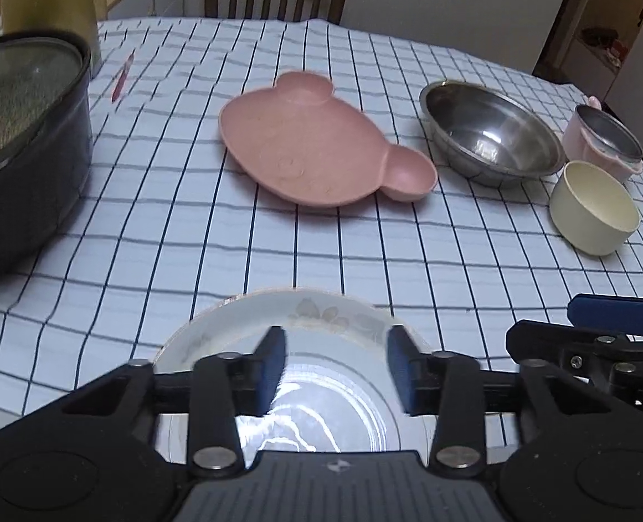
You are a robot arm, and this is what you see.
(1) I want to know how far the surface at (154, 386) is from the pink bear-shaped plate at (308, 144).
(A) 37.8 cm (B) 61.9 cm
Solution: A
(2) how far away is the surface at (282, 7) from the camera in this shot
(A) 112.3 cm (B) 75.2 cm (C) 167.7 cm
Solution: A
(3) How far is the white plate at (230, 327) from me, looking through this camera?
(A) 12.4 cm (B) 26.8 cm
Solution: B
